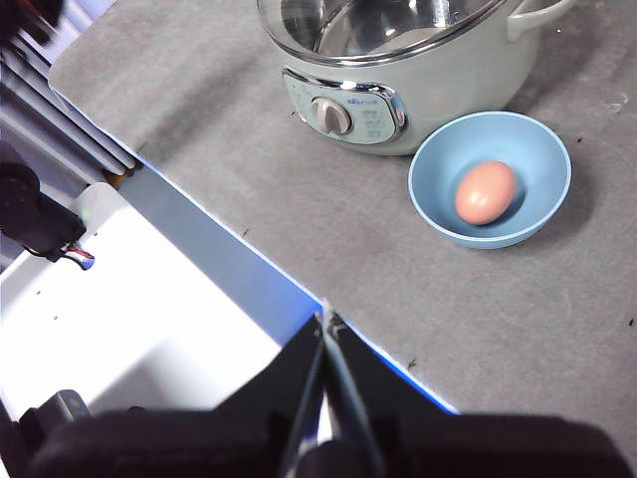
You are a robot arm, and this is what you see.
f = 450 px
The camera is separated from the brown egg at [487, 192] by 364 mm.
Weighing the surface at [297, 399] against the surface at [30, 395] for camera distance, the nearer is the surface at [297, 399].
The surface at [231, 204] appears at a camera distance of 490 mm.
For the surface at [311, 40] versus the surface at [484, 382], the deeper object is the surface at [311, 40].
Of the surface at [284, 106] and the surface at [96, 101], the one sitting further away is the surface at [96, 101].
